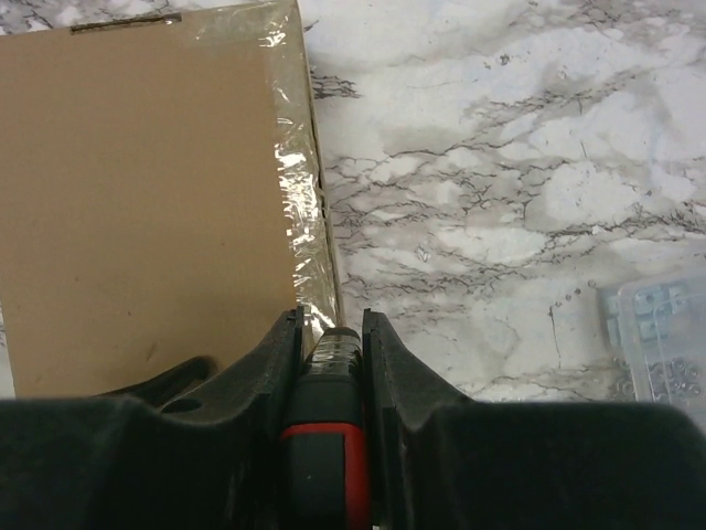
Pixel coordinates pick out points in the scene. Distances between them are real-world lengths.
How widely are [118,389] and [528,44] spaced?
33.8 centimetres

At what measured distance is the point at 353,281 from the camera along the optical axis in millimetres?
298

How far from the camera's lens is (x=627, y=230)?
301mm

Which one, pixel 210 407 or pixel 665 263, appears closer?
pixel 210 407

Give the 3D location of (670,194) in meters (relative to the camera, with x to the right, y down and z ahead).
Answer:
(0.221, -0.051, 0.300)

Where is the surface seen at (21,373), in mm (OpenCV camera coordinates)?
(-182, 57, 233)

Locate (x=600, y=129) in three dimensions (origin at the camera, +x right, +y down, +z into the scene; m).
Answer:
(0.170, -0.096, 0.298)

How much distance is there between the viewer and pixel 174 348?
0.235 meters

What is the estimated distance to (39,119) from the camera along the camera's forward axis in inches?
9.05

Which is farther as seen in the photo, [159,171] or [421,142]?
[421,142]

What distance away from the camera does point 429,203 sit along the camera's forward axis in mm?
298

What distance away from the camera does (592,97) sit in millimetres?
297

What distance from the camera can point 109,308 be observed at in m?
0.234

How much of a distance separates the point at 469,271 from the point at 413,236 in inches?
1.80

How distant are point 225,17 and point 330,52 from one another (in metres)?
0.083

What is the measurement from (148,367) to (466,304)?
0.203 metres

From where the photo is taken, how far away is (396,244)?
0.978 ft

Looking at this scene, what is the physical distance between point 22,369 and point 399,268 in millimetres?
228

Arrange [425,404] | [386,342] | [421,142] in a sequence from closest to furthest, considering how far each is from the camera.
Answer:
[425,404] → [386,342] → [421,142]

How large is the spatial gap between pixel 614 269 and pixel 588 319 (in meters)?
0.039

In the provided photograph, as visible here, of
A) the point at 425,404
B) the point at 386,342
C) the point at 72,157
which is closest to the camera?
the point at 425,404

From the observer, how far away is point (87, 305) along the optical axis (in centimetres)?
23.4

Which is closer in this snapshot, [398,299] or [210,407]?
[210,407]
